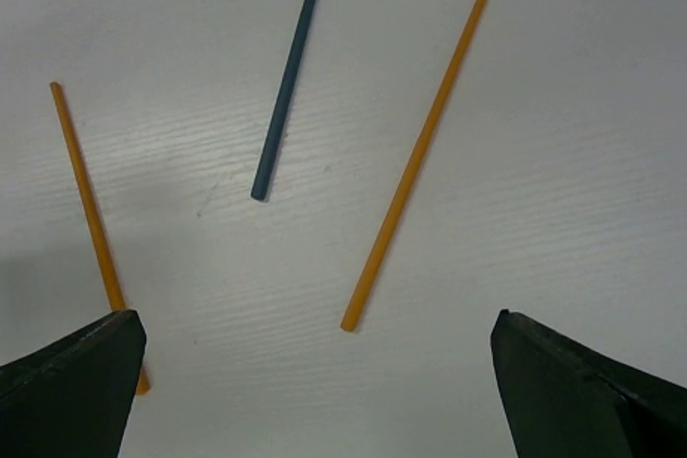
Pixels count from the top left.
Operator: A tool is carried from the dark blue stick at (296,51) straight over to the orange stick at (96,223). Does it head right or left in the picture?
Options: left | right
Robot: left
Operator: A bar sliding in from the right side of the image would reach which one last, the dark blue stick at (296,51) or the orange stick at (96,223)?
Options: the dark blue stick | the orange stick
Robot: the orange stick
